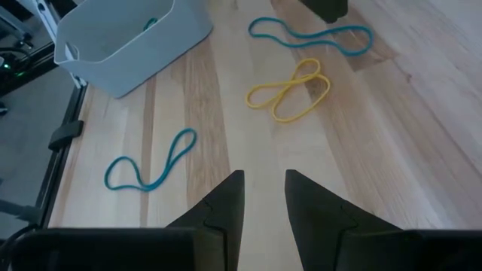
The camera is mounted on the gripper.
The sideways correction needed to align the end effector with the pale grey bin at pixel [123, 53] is 15.6cm to the left.
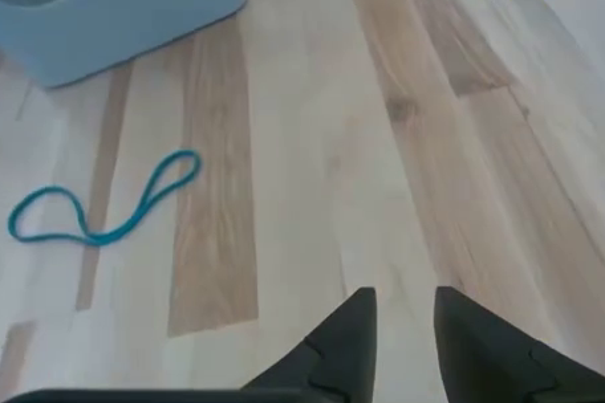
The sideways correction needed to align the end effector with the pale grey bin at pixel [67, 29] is 21.9cm to the left.
